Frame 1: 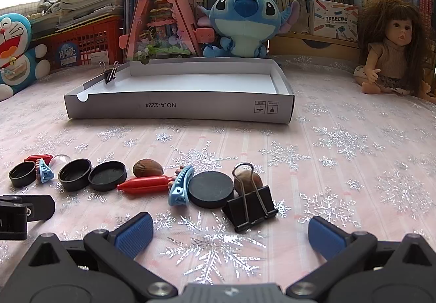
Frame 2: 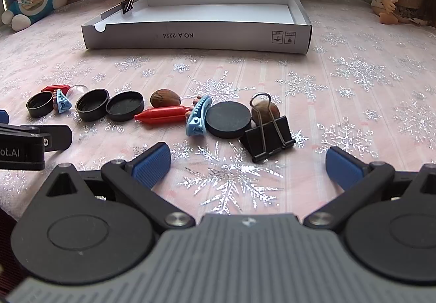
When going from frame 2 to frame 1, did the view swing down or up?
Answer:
up
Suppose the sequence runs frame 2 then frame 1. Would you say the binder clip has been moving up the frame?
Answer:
no
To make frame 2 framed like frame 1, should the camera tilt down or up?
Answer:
up
